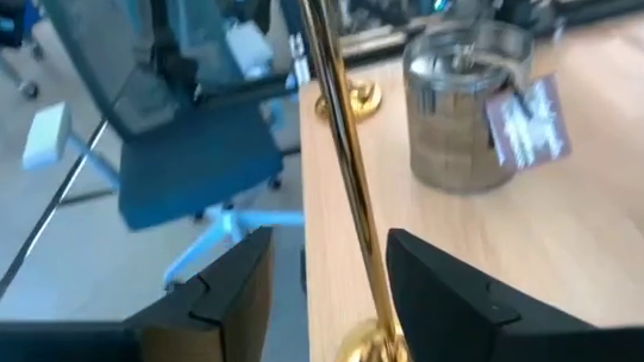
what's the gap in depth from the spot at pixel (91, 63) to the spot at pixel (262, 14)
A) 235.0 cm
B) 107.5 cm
B)
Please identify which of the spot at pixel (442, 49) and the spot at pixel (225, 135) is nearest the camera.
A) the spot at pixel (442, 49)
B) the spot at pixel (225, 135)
A)
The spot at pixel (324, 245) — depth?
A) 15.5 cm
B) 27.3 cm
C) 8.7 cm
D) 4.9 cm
B)
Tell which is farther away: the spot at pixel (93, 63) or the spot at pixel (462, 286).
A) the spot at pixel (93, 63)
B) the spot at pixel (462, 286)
A)
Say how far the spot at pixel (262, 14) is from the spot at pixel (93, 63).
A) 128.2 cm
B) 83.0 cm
A)
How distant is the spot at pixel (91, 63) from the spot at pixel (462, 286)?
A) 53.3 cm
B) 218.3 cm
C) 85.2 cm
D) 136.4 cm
D)
